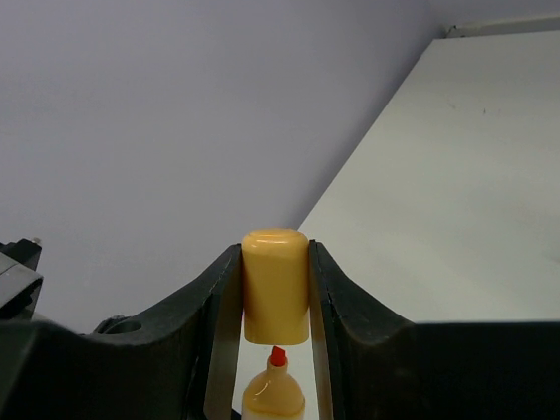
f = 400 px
How far off is pixel column 37, row 5 from whoever took this picture (inches)?
Answer: 16.7 inches.
Depth check: which is nearer the camera, pixel column 293, row 260 or pixel column 463, row 203?
Answer: Pixel column 293, row 260.
Pixel column 397, row 304 is how far from the camera (inches)?
Answer: 17.3 inches.
Estimate the distance from the camera to pixel column 433, row 308. Report lengths in inches.
Answer: 16.0 inches.
